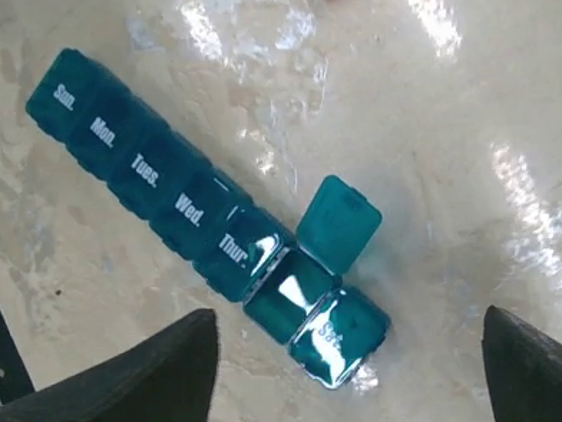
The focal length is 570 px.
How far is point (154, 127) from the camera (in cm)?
25.7
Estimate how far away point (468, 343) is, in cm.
25.2
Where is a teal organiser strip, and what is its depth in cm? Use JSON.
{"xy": [283, 276], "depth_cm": 24.8}
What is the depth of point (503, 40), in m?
0.244
